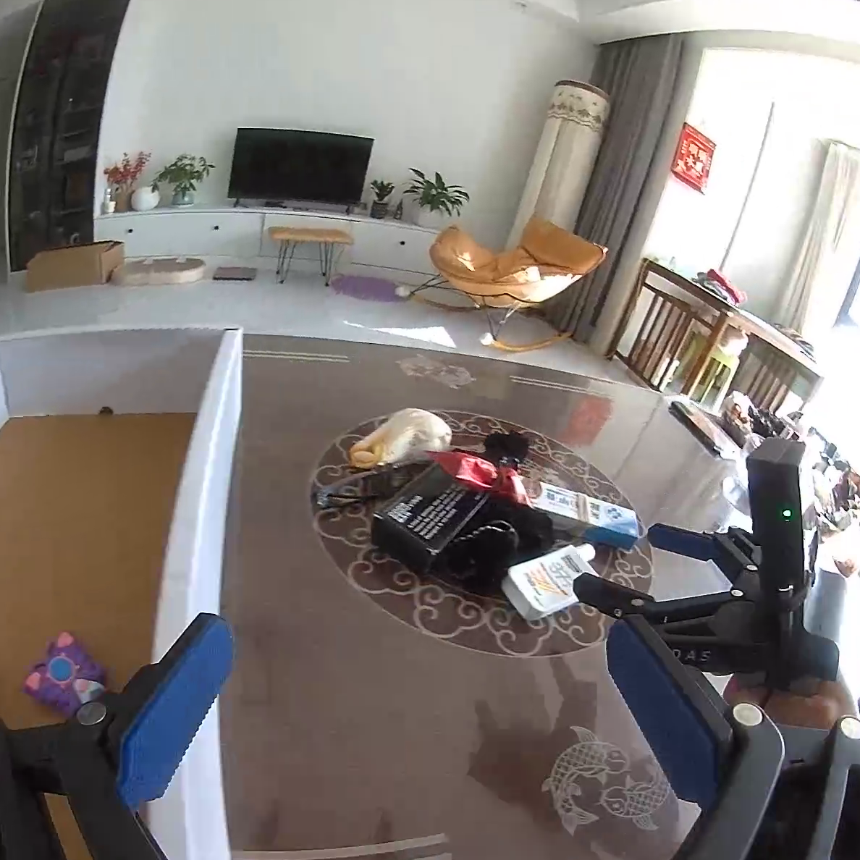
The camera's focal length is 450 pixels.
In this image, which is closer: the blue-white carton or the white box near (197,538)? The white box
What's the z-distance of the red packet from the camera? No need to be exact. 371 mm
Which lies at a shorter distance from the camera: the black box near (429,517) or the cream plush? The black box
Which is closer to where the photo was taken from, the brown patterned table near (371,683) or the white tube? The brown patterned table
